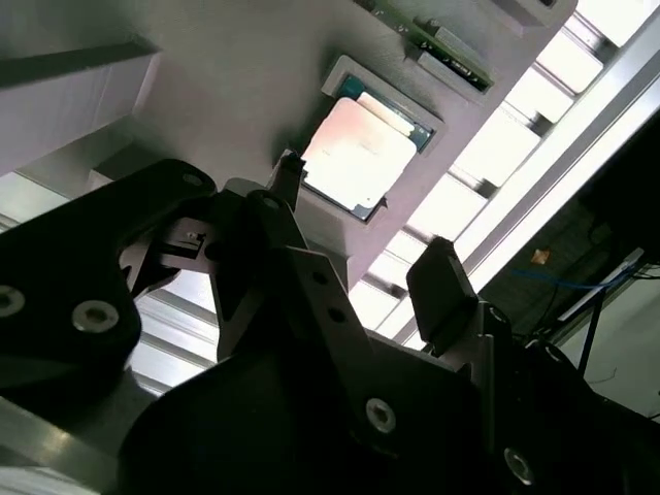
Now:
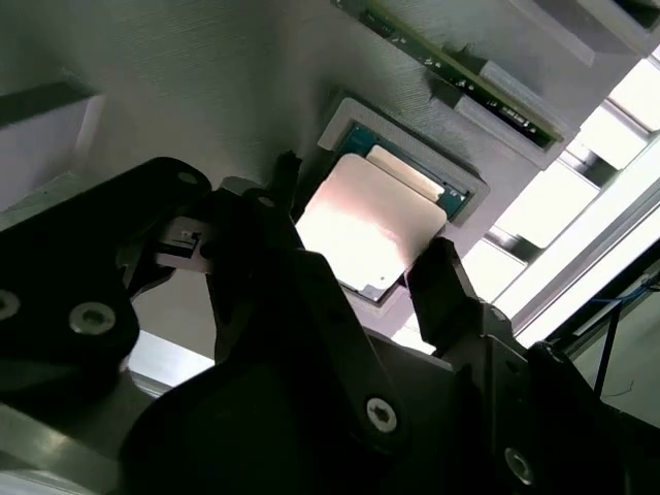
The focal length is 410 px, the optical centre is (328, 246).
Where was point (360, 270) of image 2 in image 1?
[351, 192]
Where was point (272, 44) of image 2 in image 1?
[289, 16]
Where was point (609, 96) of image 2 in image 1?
[538, 60]
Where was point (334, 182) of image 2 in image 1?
[333, 119]
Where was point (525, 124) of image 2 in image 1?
[468, 73]
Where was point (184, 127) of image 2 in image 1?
[220, 79]
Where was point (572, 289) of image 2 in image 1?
[521, 220]
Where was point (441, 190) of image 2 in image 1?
[412, 128]
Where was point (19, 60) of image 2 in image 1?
[101, 25]
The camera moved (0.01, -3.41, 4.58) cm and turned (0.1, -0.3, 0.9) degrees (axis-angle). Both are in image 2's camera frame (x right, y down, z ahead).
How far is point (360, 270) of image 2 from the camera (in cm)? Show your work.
Same point in image 1: (351, 192)
Lens distortion: small
With the camera's turn undone = (351, 192) rotated by (-0.1, 0.3, -0.9) degrees = (352, 192)
Parallax in y = 192 - 270 = -78 px
Pixels from centre = 192 - 246 = -54 px
Depth = (focal length · move down - pixels from centre · move ahead) / parallax = (410 · (-3.41) - (-54) · 4.58) / (-78) = (-1398.1 - (-247.32)) / (-78) = -1150.78 / (-78) = 14.8 cm
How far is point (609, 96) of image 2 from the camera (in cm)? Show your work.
Same point in image 1: (538, 60)
Lens distortion: small
With the camera's turn undone = (538, 60) rotated by (-0.1, 0.3, -0.9) degrees = (538, 57)
Parallax in x = 538 - 609 = -71 px
Pixels from centre = 538 - 328 = 210 px
Depth = (focal length · move right - pixels from centre · move ahead) / parallax = (410 · 0.01 - 210 · 4.58) / (-71) = (4.1 - 961.8) / (-71) = -957.7 / (-71) = 13.5 cm
